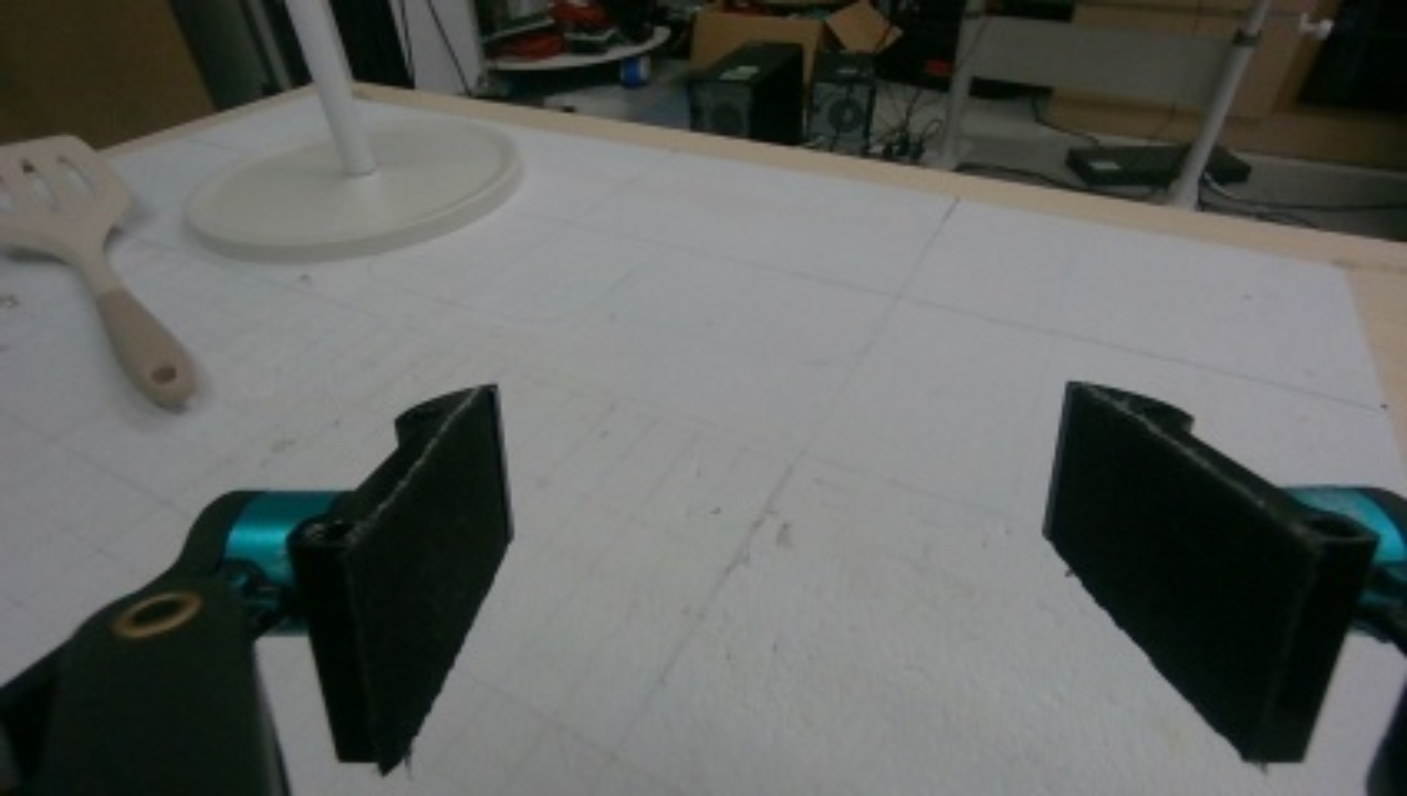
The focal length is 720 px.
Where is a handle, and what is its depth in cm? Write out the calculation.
Pixel: (154, 356)
Endpoints: (123, 364), (167, 329)
Span in pixels = sqrt((167 - 123)**2 + (364 - 329)**2) = 56 px
True span ~ 2.3 cm
Depth = focal length * true span / span in pixels = 720 * 2.3 / 56 = 29.6 cm
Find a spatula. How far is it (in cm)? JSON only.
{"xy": [64, 197], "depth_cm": 46.5}
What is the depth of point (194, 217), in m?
0.431
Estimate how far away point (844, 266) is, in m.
0.379
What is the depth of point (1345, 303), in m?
0.341
